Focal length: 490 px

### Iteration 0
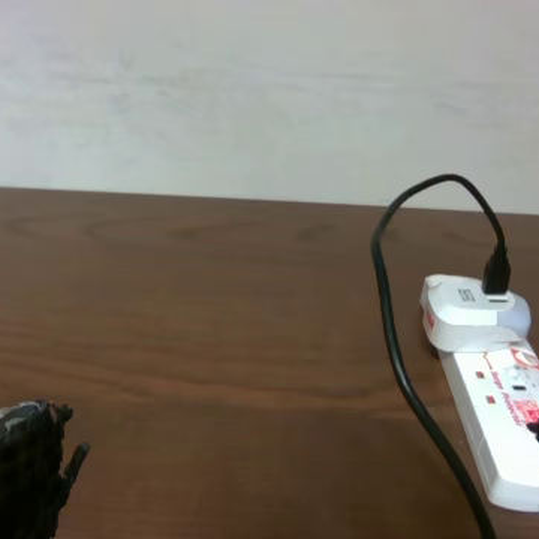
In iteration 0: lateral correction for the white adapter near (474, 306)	4.8 inches right

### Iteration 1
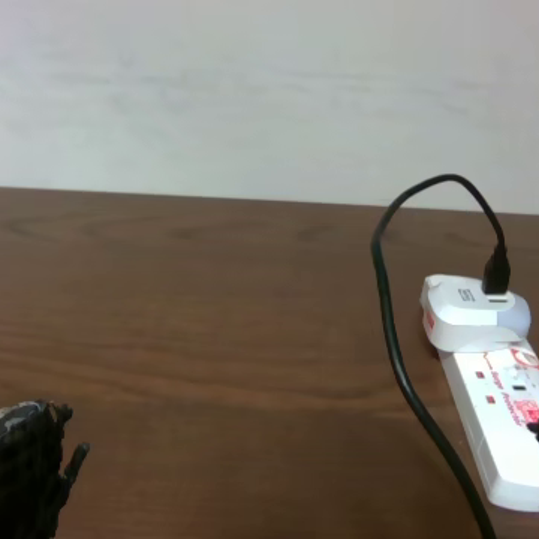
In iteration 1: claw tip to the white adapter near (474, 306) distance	10.7 inches

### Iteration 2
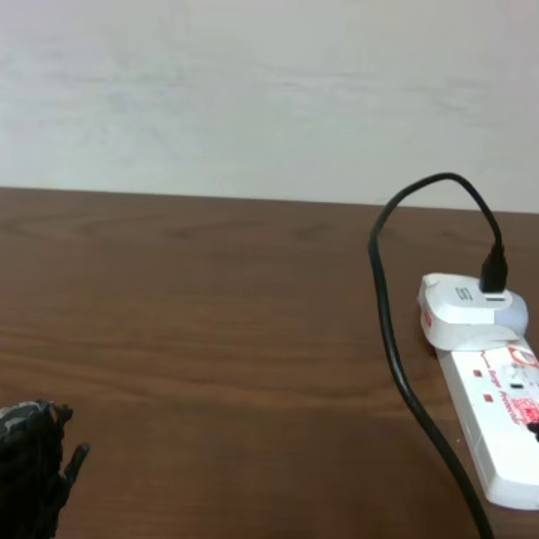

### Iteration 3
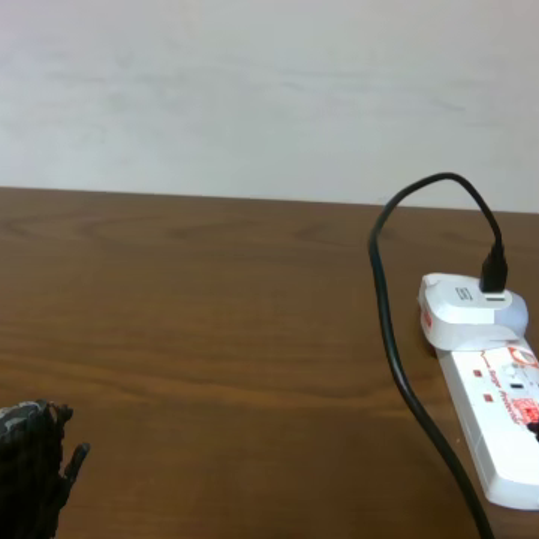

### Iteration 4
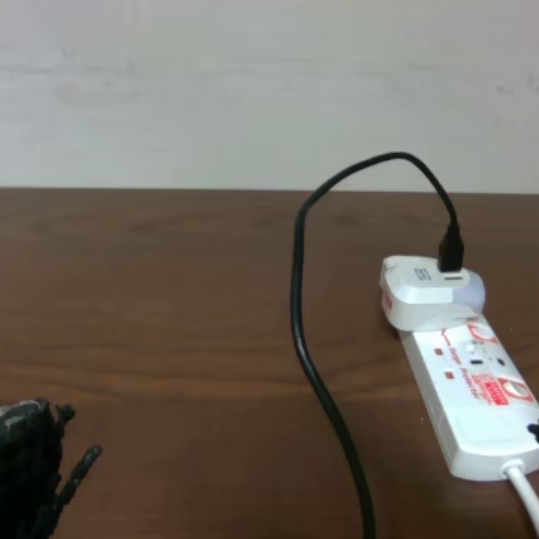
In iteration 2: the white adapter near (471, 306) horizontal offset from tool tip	4.8 inches right
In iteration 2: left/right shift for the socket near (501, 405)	5.0 inches right
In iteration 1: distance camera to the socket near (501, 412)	11.6 inches
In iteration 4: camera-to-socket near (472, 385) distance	11.8 inches
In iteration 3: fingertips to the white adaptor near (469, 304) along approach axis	8.8 inches
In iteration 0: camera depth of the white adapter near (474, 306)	13.2 inches
